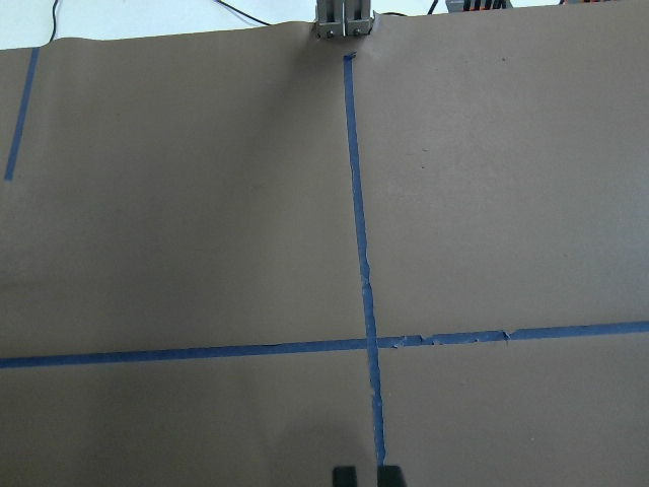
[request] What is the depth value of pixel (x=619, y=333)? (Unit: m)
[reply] approximately 0.441 metres
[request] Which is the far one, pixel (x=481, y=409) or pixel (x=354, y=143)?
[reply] pixel (x=354, y=143)
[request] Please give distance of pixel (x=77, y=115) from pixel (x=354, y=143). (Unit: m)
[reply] approximately 0.333 metres
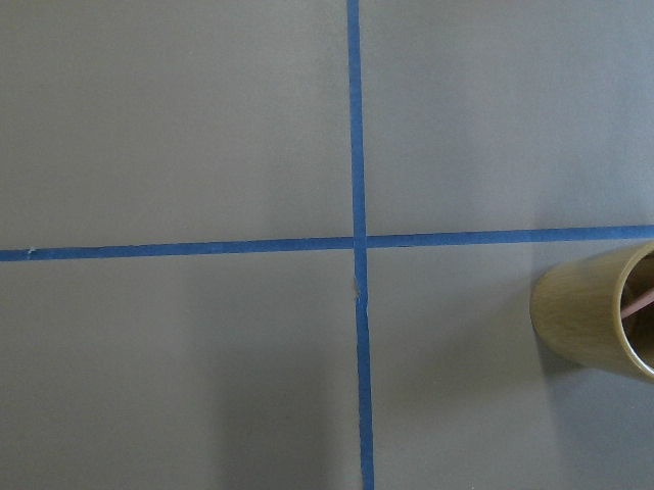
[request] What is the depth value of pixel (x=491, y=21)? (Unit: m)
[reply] approximately 0.403 metres
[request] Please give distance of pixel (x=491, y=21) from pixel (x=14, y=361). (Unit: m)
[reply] approximately 0.500 metres
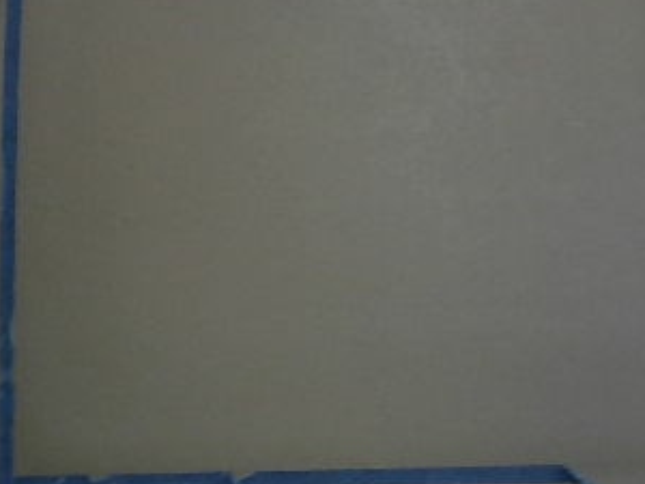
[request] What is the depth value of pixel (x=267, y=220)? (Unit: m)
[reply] approximately 0.583 metres
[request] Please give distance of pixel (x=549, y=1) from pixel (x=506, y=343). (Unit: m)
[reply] approximately 0.218 metres
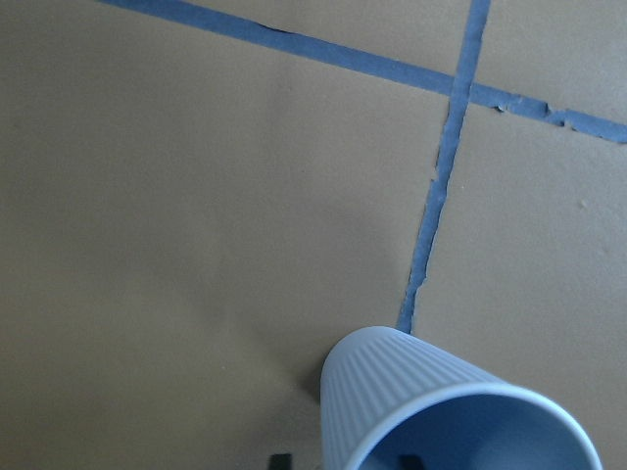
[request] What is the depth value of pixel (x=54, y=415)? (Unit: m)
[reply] approximately 0.214 metres
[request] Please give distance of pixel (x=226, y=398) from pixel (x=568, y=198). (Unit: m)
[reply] approximately 0.204 metres
